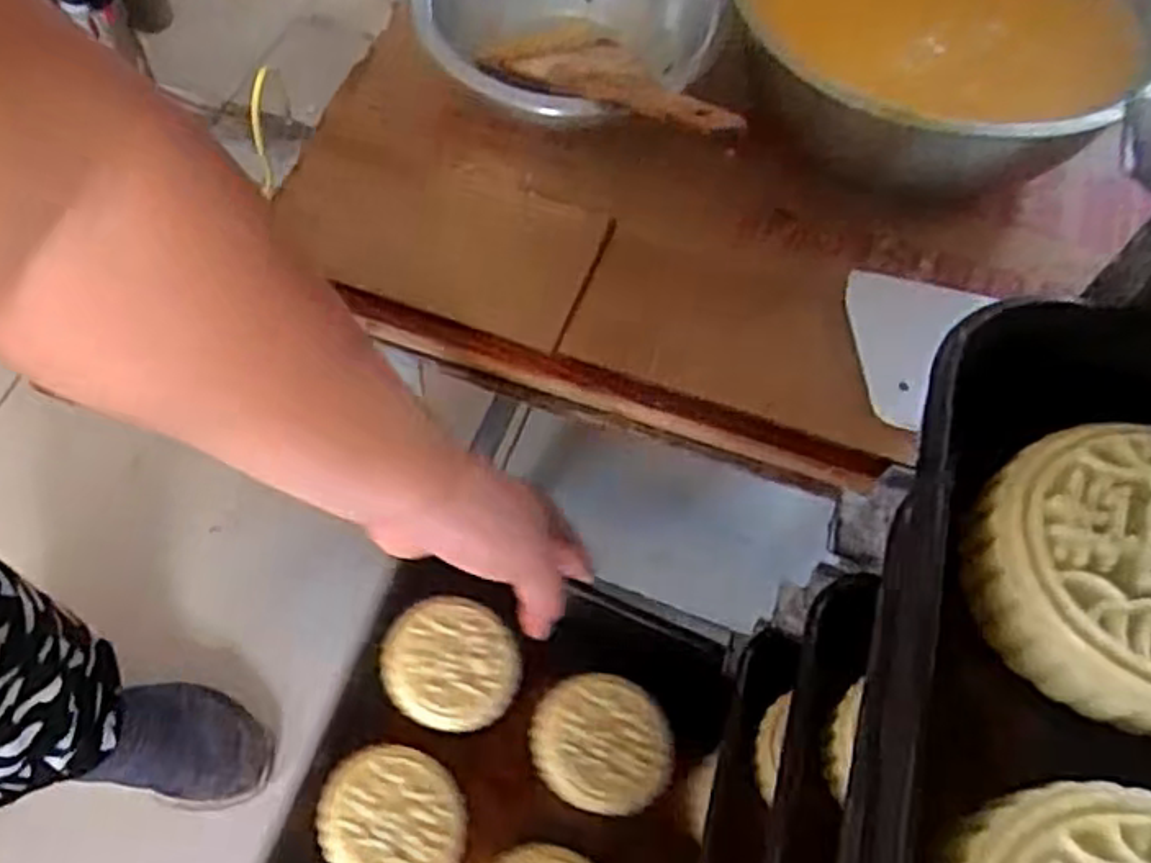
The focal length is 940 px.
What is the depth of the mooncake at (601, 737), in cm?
51.0
